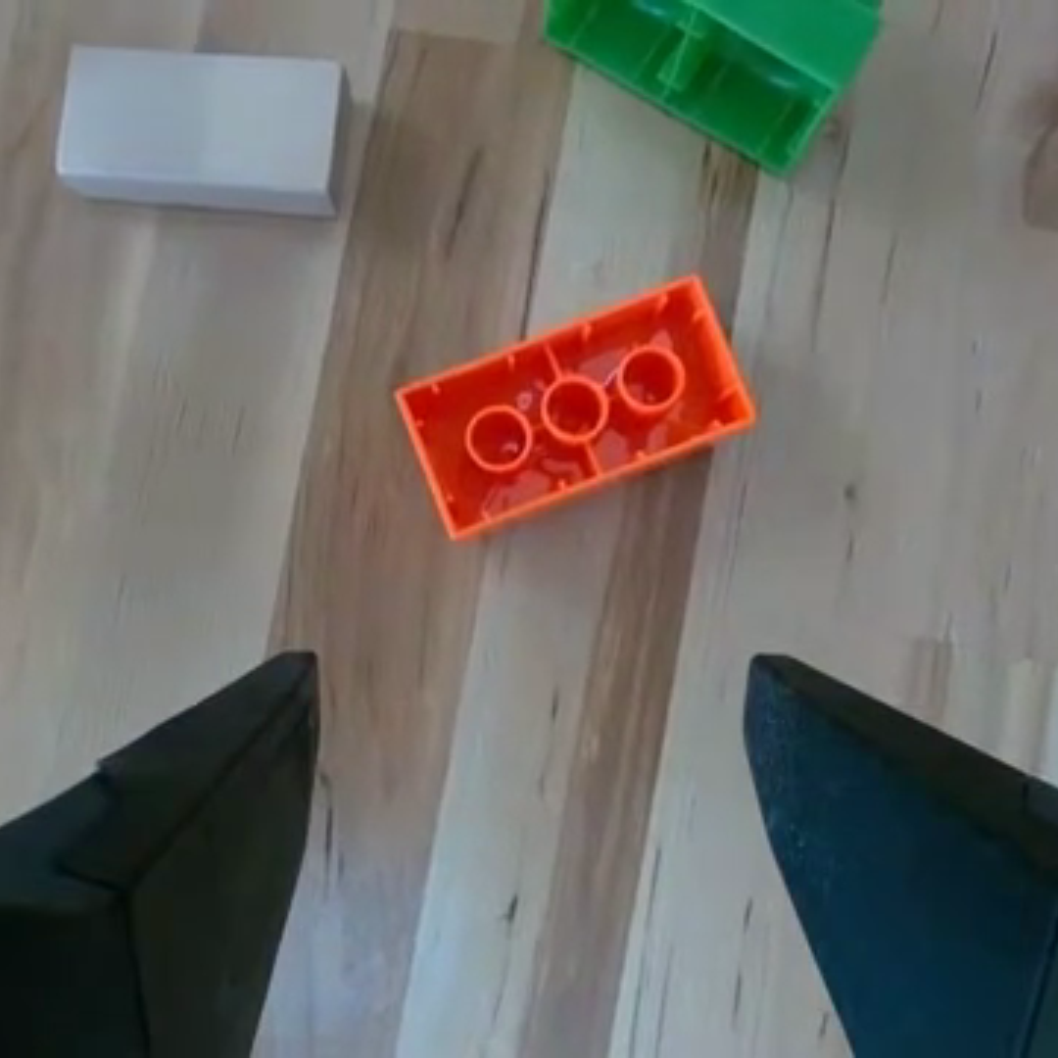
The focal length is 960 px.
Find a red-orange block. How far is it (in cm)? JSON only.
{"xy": [577, 409], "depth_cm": 19.3}
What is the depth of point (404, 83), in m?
0.215
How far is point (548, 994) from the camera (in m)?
0.197
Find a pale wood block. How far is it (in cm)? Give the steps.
Location: (198, 130)
Opposite edges: (59, 118), (343, 140)
Apparent size = sqrt((343 - 59)^2 + (140 - 118)^2) = 285 px
Actual size: about 6.3 cm
Distance from the camera = focal length * actual size / apparent size = 960 * 6.3 / 285 = 21.2 cm
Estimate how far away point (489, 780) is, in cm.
20.2
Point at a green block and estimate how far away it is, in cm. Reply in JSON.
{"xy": [712, 60], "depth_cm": 20.5}
